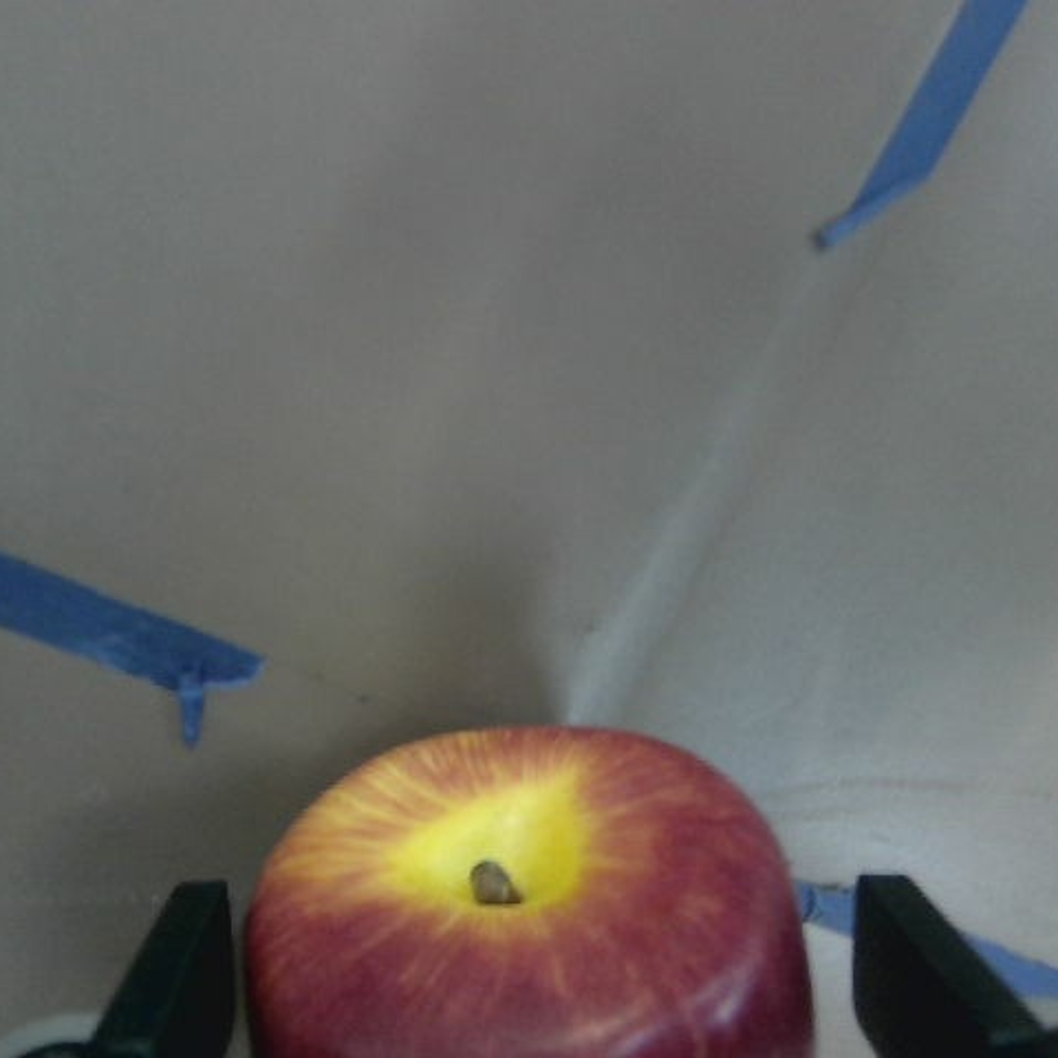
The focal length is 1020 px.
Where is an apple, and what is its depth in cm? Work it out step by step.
Location: (530, 918)
Edges: (256, 892), (790, 892)
Span in the image = 790 - 256 = 534 px
Real span ≈ 6.8 cm
Distance = focal length · real span / span in the image = 1020 · 6.8 / 534 = 13.0 cm
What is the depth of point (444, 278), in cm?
14.6
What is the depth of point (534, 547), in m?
0.161
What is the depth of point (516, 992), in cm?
11.3
